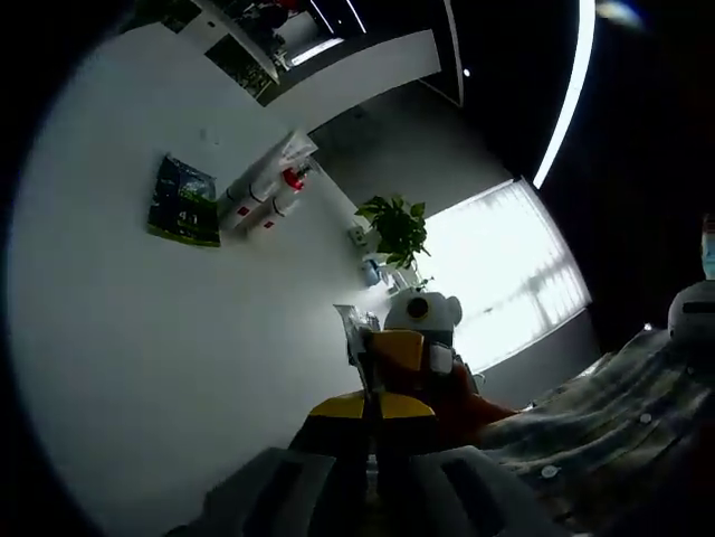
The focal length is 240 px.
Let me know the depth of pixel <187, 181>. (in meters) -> About 0.254 meters from the camera.
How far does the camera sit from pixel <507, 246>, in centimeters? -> That's 220.5 centimeters.
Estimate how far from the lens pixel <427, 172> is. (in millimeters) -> I'd say 2519 millimeters.
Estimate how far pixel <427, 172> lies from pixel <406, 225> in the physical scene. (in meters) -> That's roughly 1.873 meters.
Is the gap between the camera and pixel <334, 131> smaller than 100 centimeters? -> no
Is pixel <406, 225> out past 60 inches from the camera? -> no
